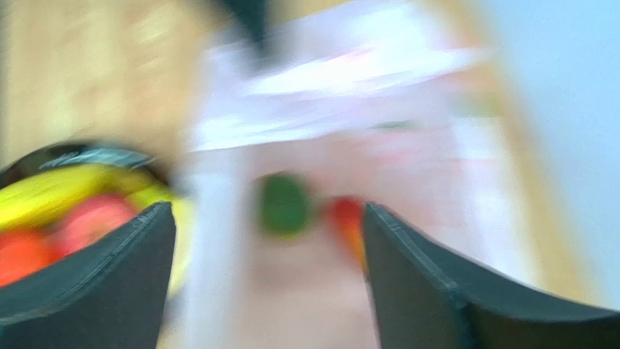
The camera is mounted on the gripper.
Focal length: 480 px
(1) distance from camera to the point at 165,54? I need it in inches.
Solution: Roughly 22.8 in
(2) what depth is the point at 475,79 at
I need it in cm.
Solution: Roughly 72.6 cm
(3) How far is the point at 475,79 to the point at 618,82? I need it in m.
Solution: Roughly 0.179 m
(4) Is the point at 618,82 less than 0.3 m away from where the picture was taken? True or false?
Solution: False
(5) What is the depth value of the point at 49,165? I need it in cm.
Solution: Roughly 45.8 cm
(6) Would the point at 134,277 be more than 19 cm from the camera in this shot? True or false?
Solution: False
